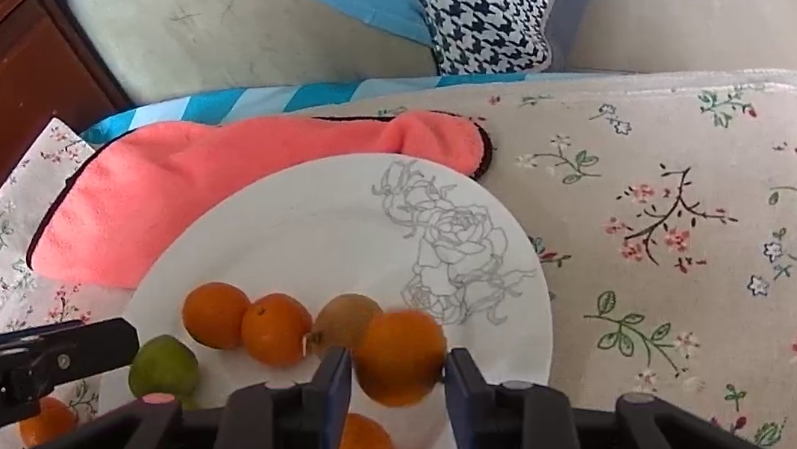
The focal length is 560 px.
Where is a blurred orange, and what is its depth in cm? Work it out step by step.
Position in the image: (401, 356)
Endpoints: (376, 401), (426, 313)
Apparent size = sqrt((426 - 376)**2 + (401 - 313)**2) = 101 px
Actual size ~ 2.6 cm
Distance = focal length * actual size / apparent size = 560 * 2.6 / 101 = 14.4 cm
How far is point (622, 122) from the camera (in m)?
0.260
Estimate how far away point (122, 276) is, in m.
0.297
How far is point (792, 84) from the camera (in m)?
0.233
